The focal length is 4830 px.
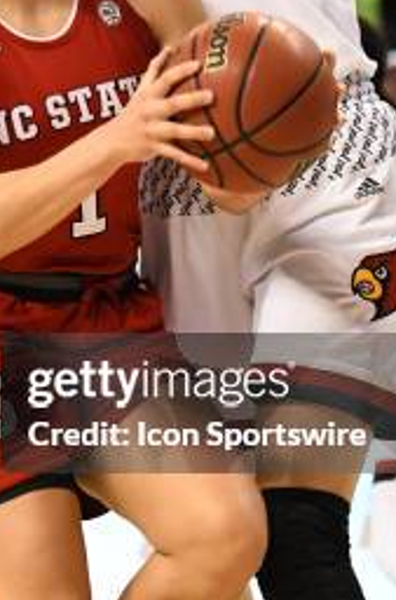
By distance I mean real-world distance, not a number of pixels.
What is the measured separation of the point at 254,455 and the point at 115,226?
476 mm

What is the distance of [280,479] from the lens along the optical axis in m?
8.57

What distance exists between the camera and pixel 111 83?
853cm

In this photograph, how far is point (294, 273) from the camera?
875cm

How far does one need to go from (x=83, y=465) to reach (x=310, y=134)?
856 millimetres

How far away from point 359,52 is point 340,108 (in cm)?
19

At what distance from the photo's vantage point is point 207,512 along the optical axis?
814 cm

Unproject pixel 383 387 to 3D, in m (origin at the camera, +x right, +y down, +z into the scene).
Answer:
(0.34, 0.16, 8.84)

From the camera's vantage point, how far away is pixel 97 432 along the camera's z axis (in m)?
8.45

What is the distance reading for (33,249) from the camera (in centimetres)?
848

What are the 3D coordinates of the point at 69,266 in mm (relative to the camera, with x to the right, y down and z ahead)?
(-228, -60, 8554)

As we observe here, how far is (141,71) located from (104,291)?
402mm

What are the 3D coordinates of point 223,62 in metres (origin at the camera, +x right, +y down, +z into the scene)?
(0.04, -0.39, 7.85)

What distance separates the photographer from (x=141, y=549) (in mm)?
16858

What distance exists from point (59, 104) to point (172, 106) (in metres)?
0.80

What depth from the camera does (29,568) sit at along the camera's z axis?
8.08 m

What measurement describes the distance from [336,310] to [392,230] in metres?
0.23

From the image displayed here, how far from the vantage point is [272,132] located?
7.86m
